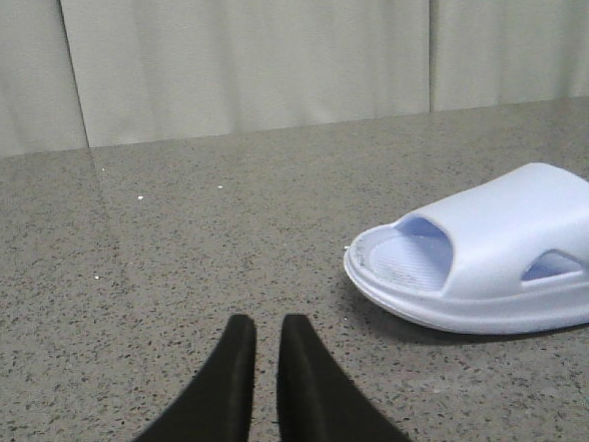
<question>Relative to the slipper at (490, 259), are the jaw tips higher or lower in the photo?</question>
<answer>lower</answer>
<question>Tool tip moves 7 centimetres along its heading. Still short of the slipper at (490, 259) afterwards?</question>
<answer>yes</answer>
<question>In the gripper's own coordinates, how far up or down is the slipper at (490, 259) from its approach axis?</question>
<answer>down by 3.0 centimetres</answer>
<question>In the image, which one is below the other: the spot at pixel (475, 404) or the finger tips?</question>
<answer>the spot at pixel (475, 404)</answer>
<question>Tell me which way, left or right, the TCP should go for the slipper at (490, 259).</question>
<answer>right</answer>
